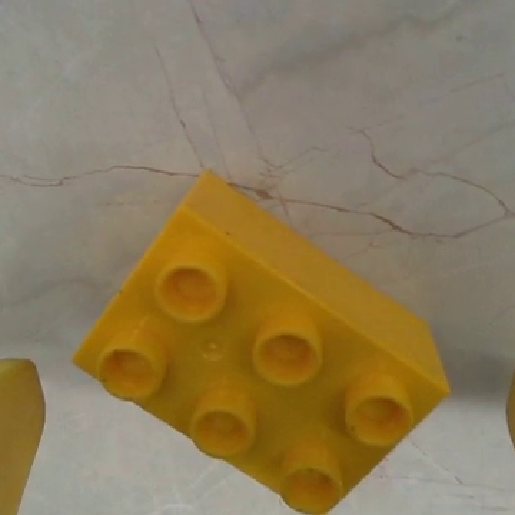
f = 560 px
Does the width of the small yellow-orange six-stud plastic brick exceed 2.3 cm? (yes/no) yes
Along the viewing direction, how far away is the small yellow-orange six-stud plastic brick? 7.7 cm
